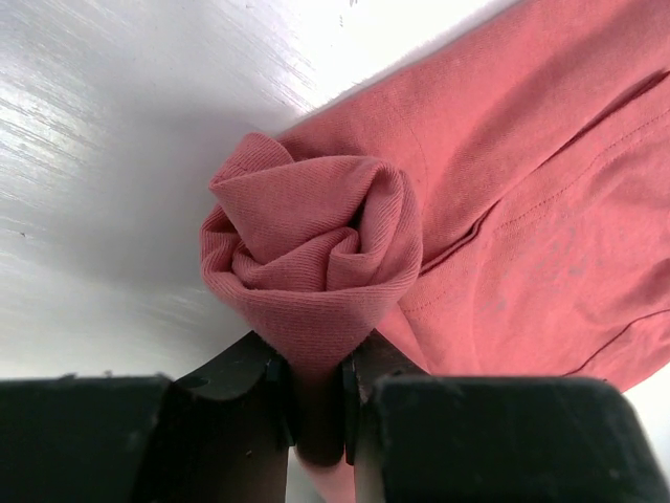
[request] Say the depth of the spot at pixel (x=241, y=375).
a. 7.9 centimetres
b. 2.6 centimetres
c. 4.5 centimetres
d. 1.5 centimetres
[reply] a. 7.9 centimetres
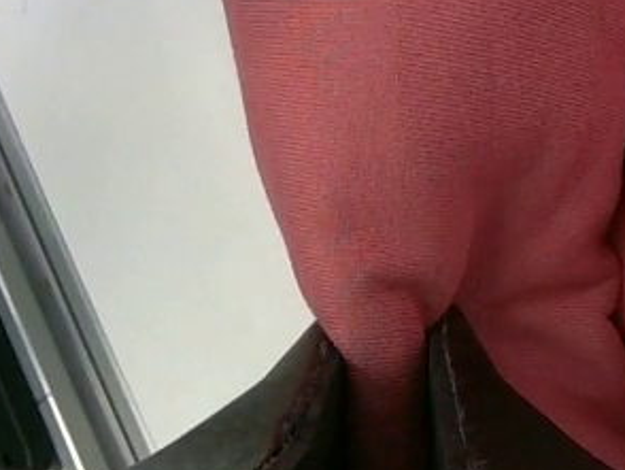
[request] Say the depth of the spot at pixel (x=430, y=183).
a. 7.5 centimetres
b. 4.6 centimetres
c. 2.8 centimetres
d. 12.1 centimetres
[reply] d. 12.1 centimetres
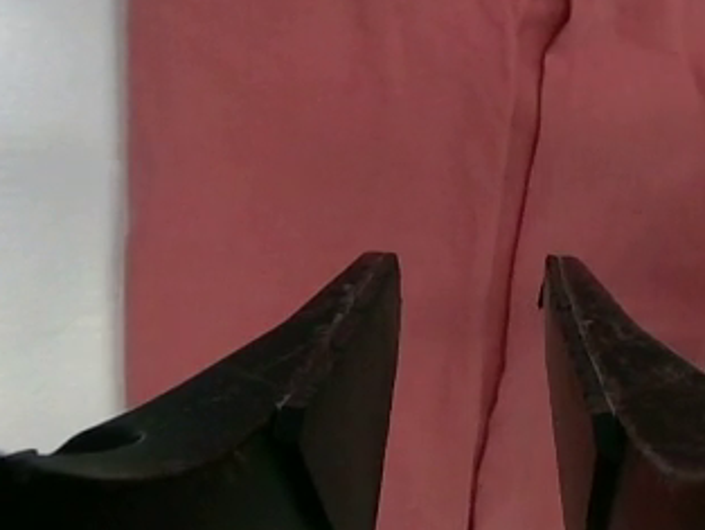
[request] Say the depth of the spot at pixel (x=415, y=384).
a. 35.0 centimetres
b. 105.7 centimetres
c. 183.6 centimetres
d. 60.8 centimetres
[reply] a. 35.0 centimetres
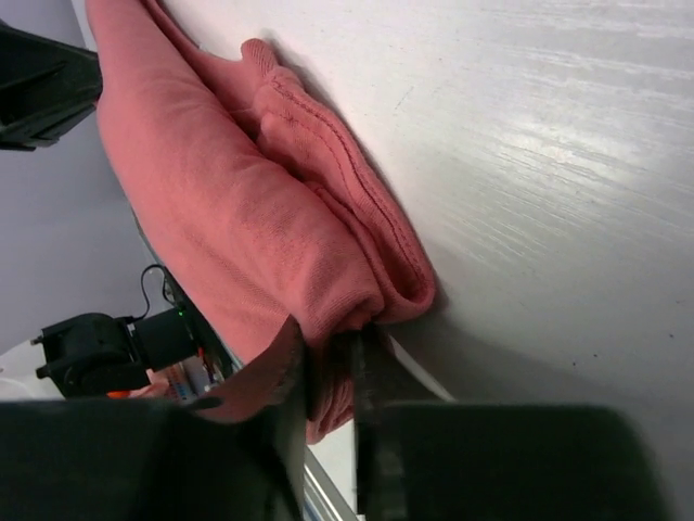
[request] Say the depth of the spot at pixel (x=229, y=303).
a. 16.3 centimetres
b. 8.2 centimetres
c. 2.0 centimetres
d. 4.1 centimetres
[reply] a. 16.3 centimetres
